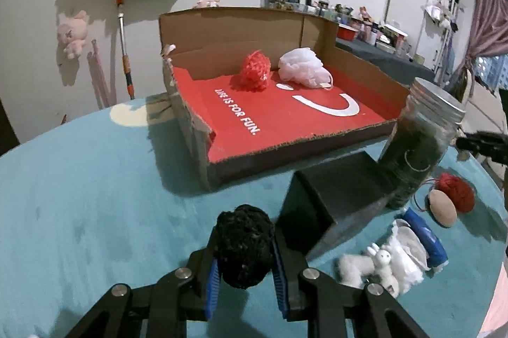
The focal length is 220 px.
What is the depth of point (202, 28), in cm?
28.7
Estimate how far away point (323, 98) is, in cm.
33.5
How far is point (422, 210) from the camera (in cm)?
18.4
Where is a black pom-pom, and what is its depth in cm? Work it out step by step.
Location: (246, 230)
Opposite edges: (216, 245), (272, 247)
Apparent size = sqrt((272 - 216)^2 + (247 - 245)^2) = 56 px
Physical size ≈ 2.7 cm
Depth = focal length * physical size / apparent size = 220 * 2.7 / 56 = 10.6 cm
